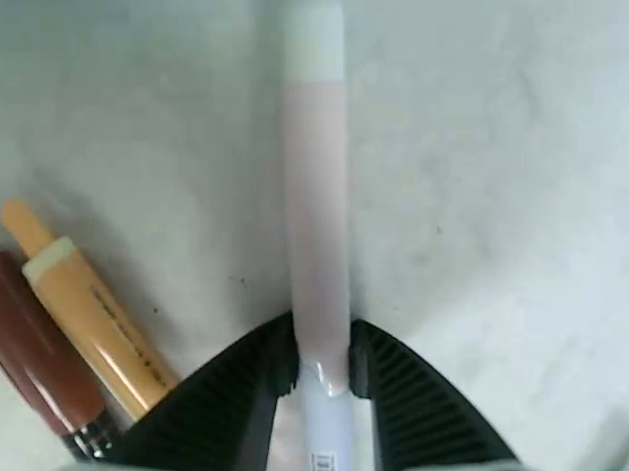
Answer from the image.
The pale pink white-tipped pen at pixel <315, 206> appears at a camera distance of 12.7cm.
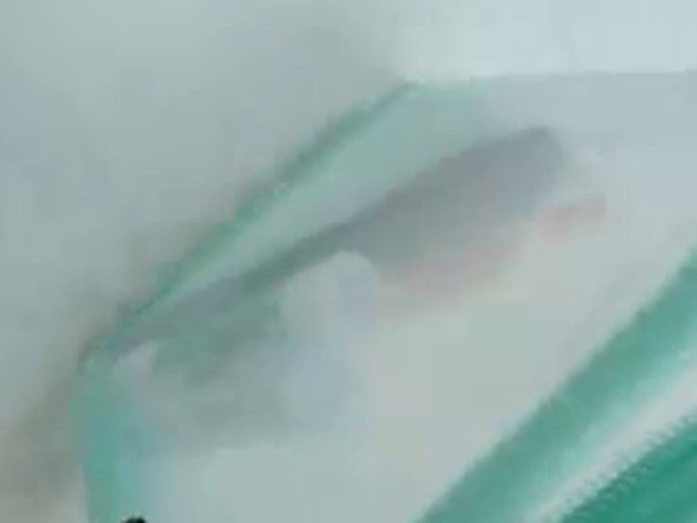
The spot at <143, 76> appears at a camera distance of 32.3cm.
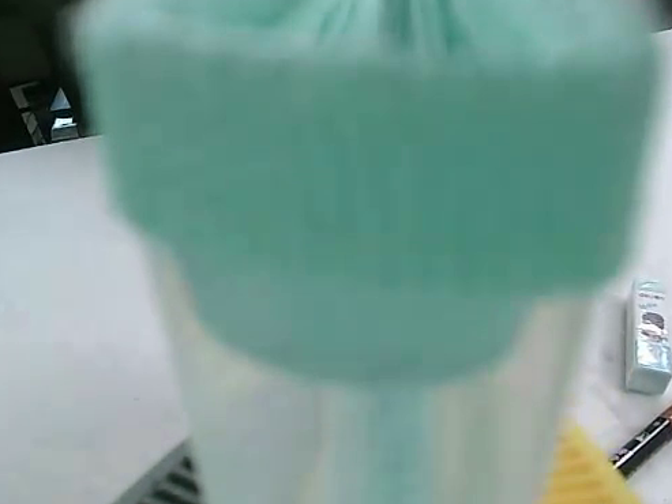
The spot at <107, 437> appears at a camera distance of 27.4cm.
